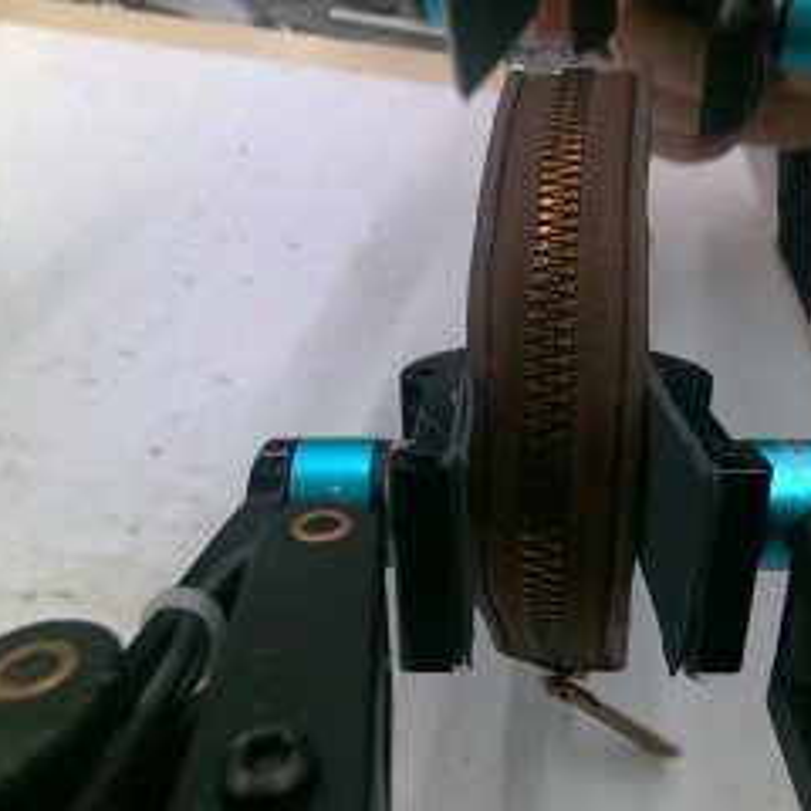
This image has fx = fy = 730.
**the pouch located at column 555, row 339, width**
2.2 cm or so.

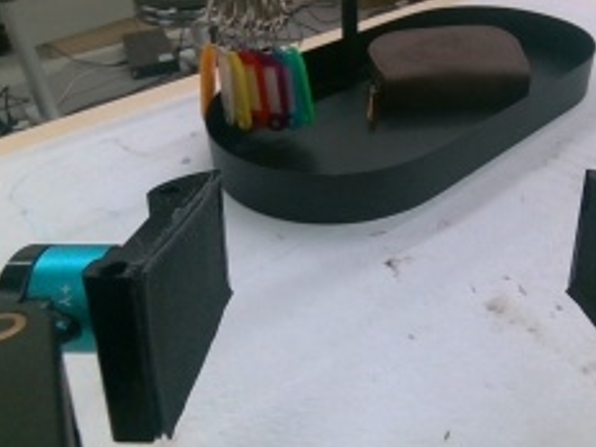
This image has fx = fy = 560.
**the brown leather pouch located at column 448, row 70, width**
10.3 cm or so.

